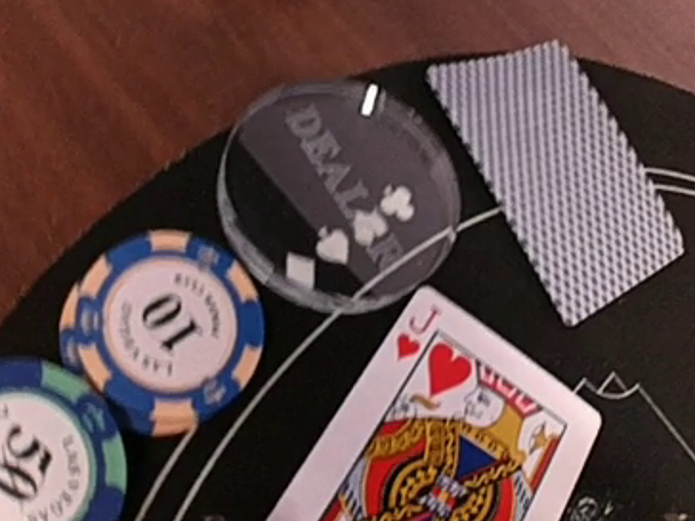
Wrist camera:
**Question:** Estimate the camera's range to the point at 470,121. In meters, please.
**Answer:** 0.182 m

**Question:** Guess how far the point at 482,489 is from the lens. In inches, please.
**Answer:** 5.6 in

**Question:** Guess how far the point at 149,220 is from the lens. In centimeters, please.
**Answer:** 14.3 cm

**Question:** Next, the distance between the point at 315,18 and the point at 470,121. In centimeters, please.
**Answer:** 5.6 cm

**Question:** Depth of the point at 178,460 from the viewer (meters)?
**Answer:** 0.126 m

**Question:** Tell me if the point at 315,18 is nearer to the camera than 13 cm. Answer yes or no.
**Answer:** no

